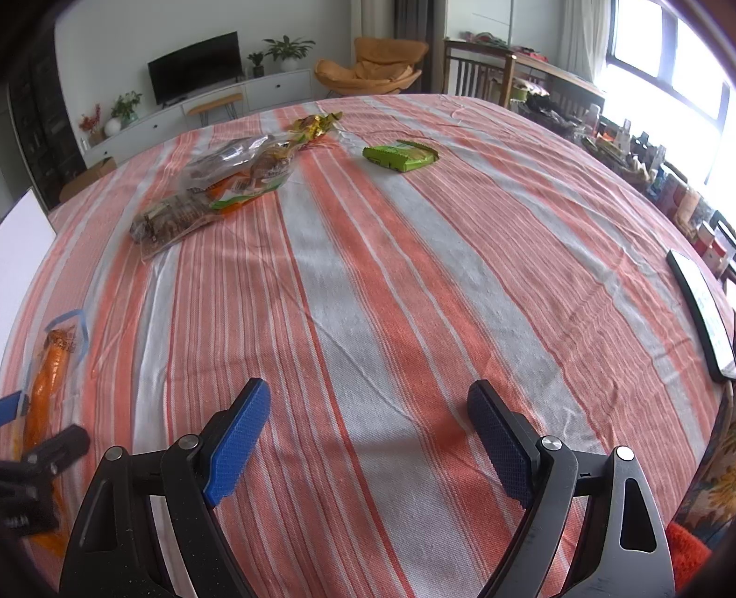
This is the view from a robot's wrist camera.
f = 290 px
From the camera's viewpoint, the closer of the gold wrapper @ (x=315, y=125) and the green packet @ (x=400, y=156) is the green packet.
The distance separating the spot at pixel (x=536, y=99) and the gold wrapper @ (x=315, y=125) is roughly 76.9 cm.
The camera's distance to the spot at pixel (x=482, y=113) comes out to 42.1 cm.
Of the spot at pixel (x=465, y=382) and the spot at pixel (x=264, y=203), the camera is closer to the spot at pixel (x=465, y=382).
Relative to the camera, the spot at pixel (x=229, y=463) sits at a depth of 6.8 cm.
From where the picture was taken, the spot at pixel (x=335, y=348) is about 13.0 cm away.
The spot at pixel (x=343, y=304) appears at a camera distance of 14.6 cm.
